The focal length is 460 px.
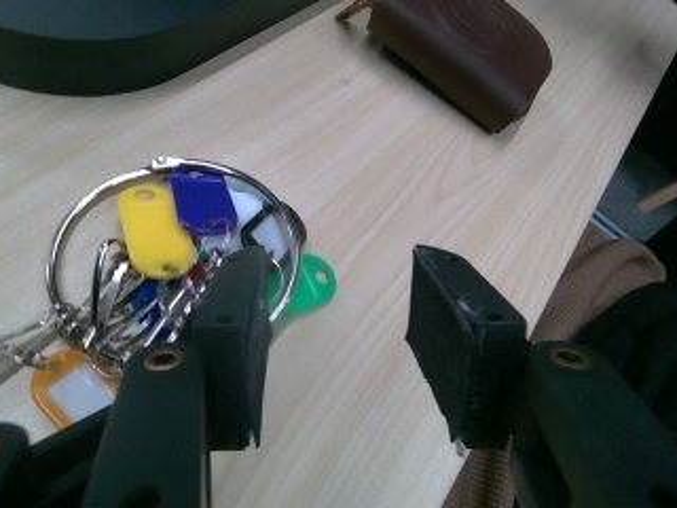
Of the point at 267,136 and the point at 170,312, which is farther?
the point at 267,136

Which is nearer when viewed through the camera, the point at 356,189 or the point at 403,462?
the point at 403,462

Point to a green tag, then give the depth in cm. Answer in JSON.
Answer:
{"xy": [309, 286], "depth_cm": 18.0}

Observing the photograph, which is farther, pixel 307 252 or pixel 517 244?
pixel 517 244

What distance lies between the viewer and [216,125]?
20.5 centimetres

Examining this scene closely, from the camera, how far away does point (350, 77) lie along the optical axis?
0.831ft

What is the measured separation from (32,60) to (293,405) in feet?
0.536

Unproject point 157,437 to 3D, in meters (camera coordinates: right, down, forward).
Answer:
(-0.022, 0.022, 0.054)

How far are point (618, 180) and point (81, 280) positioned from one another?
159.4 centimetres

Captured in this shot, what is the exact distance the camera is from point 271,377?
16.4 cm

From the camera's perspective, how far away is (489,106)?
10.04 inches

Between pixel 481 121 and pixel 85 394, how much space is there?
0.237 meters

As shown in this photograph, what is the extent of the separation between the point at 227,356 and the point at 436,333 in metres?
0.041

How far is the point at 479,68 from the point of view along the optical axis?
0.249 meters

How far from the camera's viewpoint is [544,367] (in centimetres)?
7.0

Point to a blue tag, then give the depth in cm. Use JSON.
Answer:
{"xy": [202, 197], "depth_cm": 16.8}

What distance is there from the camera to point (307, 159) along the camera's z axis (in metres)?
0.216

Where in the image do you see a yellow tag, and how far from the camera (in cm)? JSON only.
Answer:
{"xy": [153, 227], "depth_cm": 15.3}

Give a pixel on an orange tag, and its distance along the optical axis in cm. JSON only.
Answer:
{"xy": [72, 386], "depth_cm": 13.9}

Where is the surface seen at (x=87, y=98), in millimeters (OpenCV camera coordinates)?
(-107, -67, 187)

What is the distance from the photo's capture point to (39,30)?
0.529 feet

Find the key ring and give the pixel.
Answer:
[166, 255]
